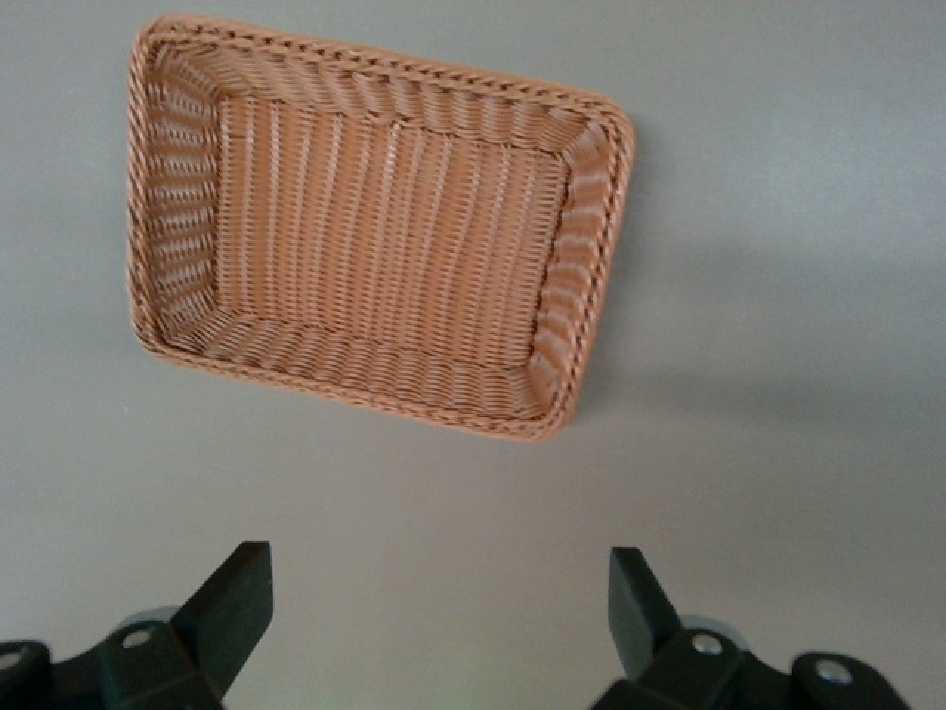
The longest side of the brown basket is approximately 346 mm.
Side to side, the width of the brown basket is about 247 mm.
